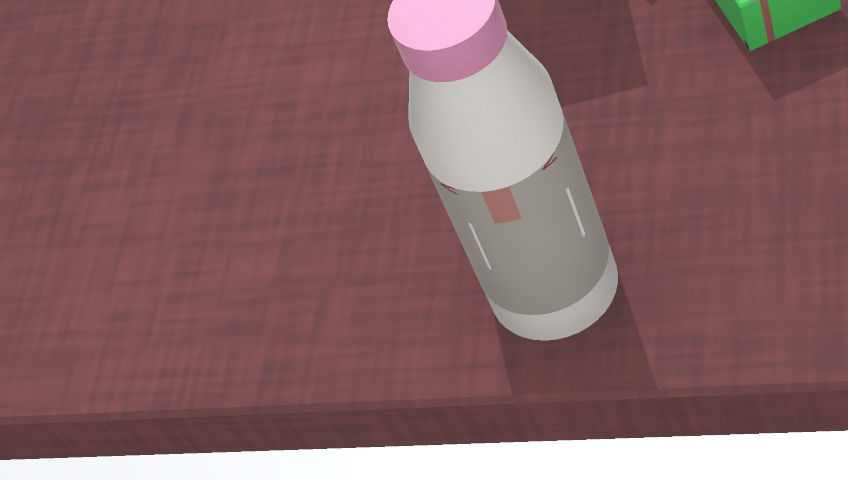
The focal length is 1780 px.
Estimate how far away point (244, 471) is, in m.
1.54
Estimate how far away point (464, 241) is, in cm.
53.9
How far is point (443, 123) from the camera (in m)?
0.49
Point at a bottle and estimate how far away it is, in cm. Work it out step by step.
Position in the image: (504, 166)
Edges: (435, 184), (570, 136)
Size in the image = sqrt((570 - 435)^2 + (184 - 136)^2) = 143 px
Actual size ≈ 4.2 cm
Depth = focal length * actual size / size in the image = 1780 * 4.2 / 143 = 52.3 cm
